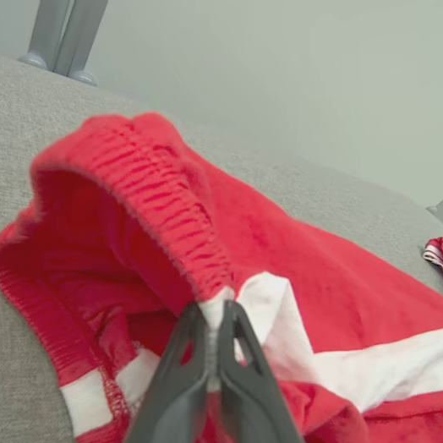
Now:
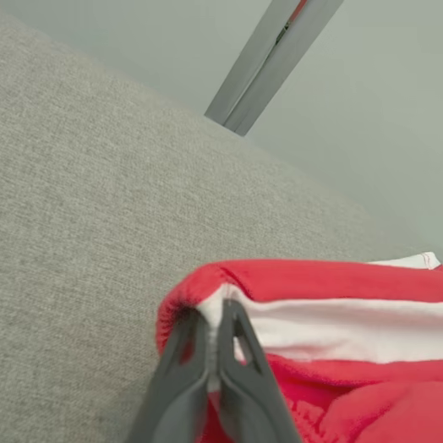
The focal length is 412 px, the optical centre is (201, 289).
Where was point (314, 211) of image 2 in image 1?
hidden
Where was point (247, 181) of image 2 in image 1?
[27, 123]
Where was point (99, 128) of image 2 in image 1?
out of view
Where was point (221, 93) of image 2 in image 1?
[40, 20]
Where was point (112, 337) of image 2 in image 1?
out of view
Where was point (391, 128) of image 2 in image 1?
[240, 38]
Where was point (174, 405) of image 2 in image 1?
on the gripper
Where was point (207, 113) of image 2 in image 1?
[33, 51]
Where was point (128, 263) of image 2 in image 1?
out of view
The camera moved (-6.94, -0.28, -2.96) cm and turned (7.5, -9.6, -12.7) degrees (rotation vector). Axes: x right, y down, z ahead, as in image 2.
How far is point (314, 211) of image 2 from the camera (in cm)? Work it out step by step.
In image 1: hidden, so can't triangulate
Depth ≈ 31.2 cm
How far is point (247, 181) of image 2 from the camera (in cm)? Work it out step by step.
In image 1: (27, 123)
Lens distortion: small
Without the rotation = (27, 123) rotated by (-7.5, 9.6, 12.7) degrees = (140, 165)
Shift in x = 140 - 247 = -107 px
Pixels from centre = 140 - 201 = -61 px
Depth = (focal length · move right - pixels from centre · move ahead) / shift = (412 · (-6.94) - (-61) · (-2.96)) / (-107) = (-2859.28 - 180.56) / (-107) = -3039.84 / (-107) = 28.4 cm
